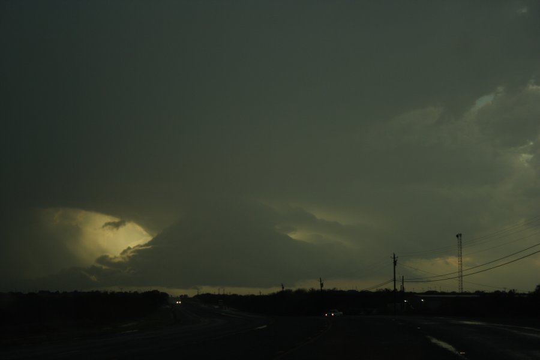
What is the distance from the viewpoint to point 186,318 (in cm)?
7738

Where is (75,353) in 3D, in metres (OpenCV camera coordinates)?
(-8.09, 7.24, 23.89)

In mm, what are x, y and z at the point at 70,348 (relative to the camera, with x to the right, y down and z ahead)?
(-9565, 8069, 27469)

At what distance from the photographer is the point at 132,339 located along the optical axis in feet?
111

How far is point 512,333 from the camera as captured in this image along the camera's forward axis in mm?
34125

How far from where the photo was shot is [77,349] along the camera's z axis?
2652cm

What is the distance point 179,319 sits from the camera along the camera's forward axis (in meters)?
73.2

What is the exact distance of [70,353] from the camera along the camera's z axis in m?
23.9

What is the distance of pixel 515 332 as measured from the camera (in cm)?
3538

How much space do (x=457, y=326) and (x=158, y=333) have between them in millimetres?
22431

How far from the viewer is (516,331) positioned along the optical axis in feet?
121

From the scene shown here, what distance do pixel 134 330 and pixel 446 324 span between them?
26254mm

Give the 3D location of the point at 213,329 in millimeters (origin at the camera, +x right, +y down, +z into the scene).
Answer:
(-4593, 12077, 46406)

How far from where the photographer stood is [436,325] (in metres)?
46.3
